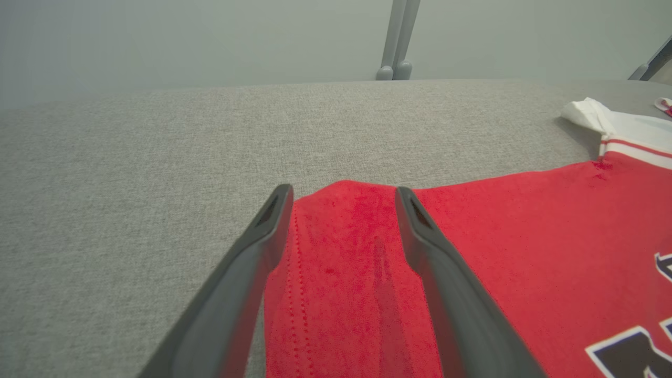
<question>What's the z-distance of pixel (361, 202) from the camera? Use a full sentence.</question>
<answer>Pixel (361, 202) has a depth from the camera of 6.0 inches.</answer>
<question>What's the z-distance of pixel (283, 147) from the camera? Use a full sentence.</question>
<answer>Pixel (283, 147) has a depth from the camera of 7.3 inches.</answer>
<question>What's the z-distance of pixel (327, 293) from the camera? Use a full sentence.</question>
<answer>Pixel (327, 293) has a depth from the camera of 4.7 inches.</answer>
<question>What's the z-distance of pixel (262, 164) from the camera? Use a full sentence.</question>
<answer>Pixel (262, 164) has a depth from the camera of 6.8 inches.</answer>
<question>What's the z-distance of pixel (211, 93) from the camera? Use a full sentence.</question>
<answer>Pixel (211, 93) has a depth from the camera of 9.1 inches.</answer>
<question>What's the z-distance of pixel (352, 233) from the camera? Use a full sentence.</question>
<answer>Pixel (352, 233) has a depth from the camera of 5.5 inches.</answer>
